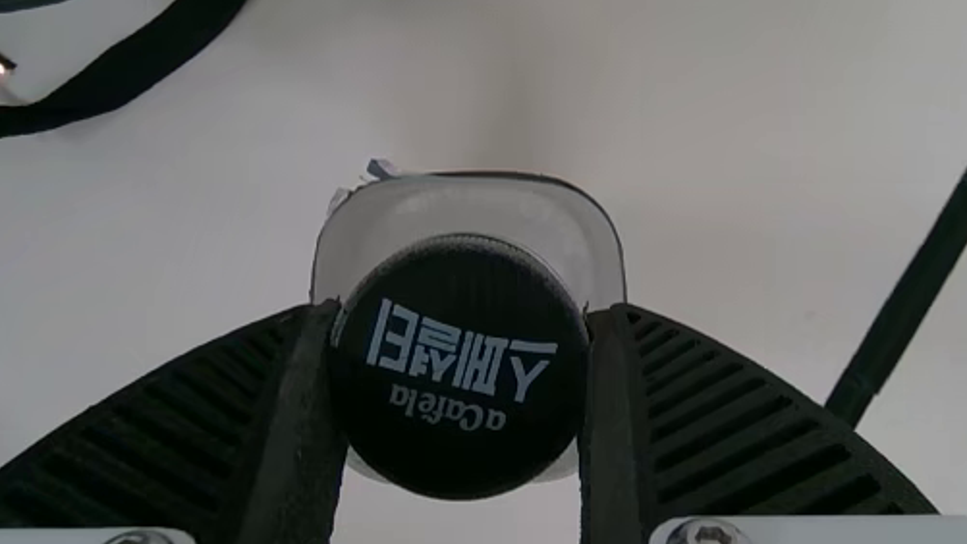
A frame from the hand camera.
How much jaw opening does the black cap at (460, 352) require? 3.6 cm
